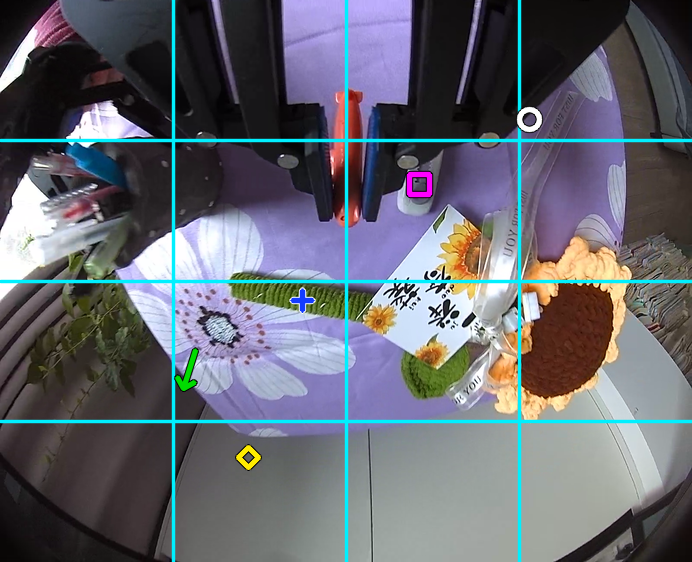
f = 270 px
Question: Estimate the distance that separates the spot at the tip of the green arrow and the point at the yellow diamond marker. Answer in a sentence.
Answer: The vector from the spot at the tip of the green arrow to the point at the yellow diamond marker has a length of 35.2 cm.

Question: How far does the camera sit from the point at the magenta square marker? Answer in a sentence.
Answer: The point at the magenta square marker appears at a camera distance of 16.3 cm.

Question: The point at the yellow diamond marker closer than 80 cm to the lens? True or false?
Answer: true

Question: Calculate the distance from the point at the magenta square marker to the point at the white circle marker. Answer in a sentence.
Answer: Taking depth into account, the point at the magenta square marker and the point at the white circle marker are 11.8 cm apart.

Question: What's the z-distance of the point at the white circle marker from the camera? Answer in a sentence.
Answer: Along the camera's viewing axis, the point at the white circle marker is 14.3 cm out.

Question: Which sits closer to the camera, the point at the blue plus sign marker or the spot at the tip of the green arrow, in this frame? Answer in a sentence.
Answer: Weighing the point at the blue plus sign marker against the spot at the tip of the green arrow for camera distance, the nearer is the point at the blue plus sign marker.

